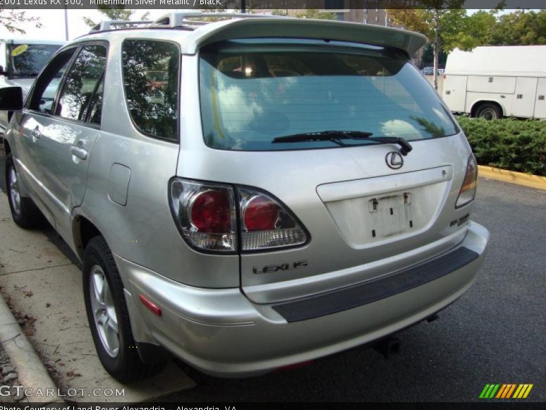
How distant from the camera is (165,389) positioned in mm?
2691

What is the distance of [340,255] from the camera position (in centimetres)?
212

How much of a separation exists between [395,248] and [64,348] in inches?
82.1

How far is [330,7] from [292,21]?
77722 millimetres

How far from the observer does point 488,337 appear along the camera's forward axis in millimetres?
3222

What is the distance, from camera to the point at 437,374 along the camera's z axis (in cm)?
286

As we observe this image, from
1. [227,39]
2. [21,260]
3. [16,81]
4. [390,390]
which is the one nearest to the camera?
[227,39]

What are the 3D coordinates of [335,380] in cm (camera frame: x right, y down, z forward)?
(35, 100, 280)

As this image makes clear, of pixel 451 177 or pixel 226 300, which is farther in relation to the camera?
pixel 451 177

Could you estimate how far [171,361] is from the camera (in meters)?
2.93

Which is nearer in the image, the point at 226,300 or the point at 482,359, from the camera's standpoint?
the point at 226,300

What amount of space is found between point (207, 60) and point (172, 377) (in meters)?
1.75

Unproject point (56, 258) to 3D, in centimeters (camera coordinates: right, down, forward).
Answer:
(-192, 48, 436)

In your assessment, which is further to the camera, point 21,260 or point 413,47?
point 21,260

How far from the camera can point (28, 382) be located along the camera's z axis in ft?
8.59

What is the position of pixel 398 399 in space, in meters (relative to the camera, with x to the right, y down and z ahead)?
(0.67, 1.04, 2.65)

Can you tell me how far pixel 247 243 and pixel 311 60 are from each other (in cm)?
103

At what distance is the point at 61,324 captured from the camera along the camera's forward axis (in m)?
3.28

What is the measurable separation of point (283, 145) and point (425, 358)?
174cm

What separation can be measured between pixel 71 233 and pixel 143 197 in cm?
117

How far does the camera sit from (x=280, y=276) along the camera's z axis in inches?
79.0

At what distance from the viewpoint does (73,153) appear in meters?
2.89

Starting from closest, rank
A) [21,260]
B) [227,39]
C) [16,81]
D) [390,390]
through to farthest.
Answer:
[227,39], [390,390], [21,260], [16,81]
